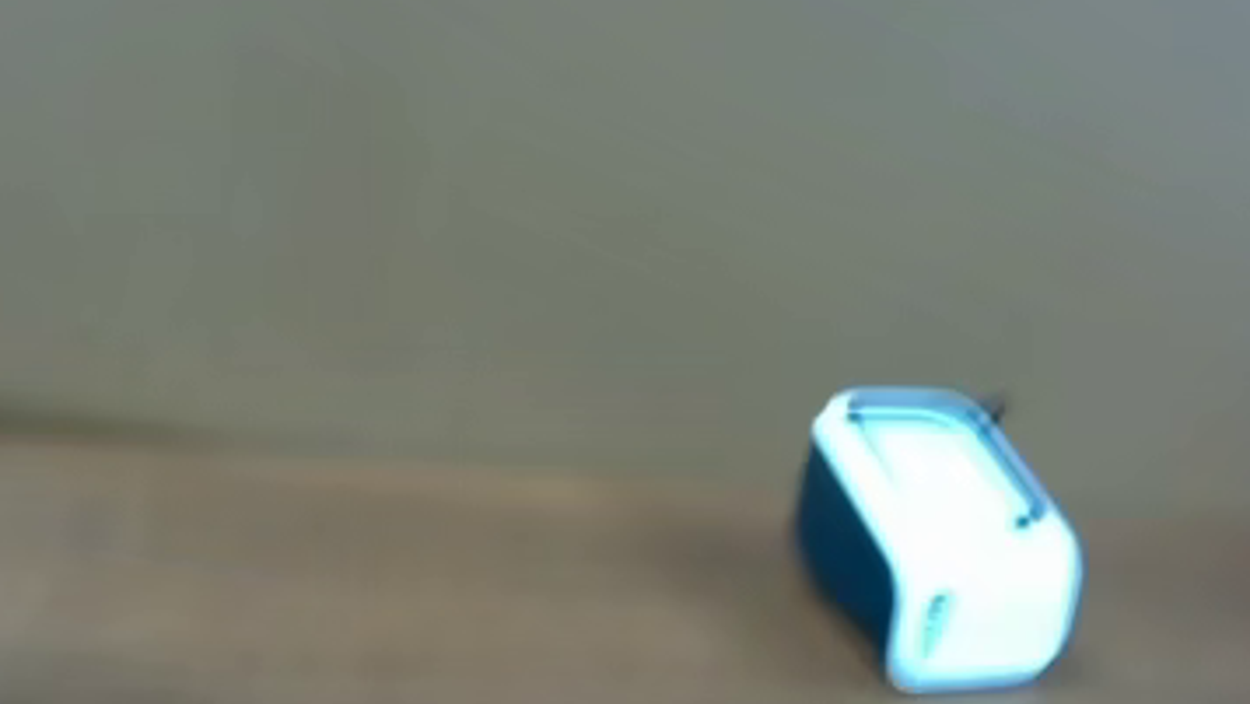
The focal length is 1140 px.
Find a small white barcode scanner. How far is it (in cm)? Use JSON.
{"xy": [933, 527], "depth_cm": 47.4}
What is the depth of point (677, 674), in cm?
47.1
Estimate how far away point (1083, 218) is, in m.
0.601
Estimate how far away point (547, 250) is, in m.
0.590
